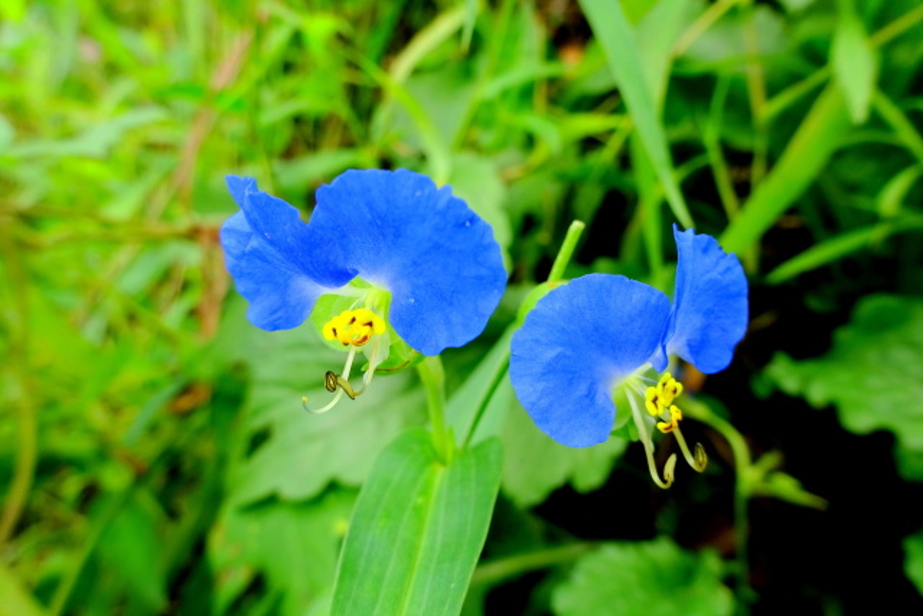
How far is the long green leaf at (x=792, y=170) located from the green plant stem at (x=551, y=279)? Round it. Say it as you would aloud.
five centimetres
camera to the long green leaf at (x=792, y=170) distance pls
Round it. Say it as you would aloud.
twelve centimetres
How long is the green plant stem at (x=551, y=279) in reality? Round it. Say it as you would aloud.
two centimetres
